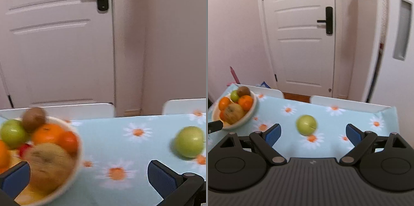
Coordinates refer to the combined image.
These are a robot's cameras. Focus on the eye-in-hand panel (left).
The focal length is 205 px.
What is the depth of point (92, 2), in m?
1.024
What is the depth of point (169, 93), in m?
0.853
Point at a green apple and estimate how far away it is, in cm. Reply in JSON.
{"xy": [13, 133], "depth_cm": 34.0}
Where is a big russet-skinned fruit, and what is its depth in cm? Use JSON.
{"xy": [50, 169], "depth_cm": 25.6}
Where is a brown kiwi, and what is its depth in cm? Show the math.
Position in the image: (34, 115)
Endpoints: (22, 126), (44, 110)
Size in pixels = √((44 - 22)² + (126 - 110)²) = 27 px
True size ≈ 4.7 cm
Depth = focal length × true size / size in pixels = 205 × 4.7 / 27 = 35.7 cm
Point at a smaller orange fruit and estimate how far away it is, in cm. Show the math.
Position in the image: (69, 142)
Endpoints: (61, 135), (79, 149)
Size in pixels = √((79 - 61)² + (149 - 135)²) = 23 px
True size ≈ 3.5 cm
Depth = focal length × true size / size in pixels = 205 × 3.5 / 23 = 31.2 cm
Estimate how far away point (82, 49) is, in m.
1.204
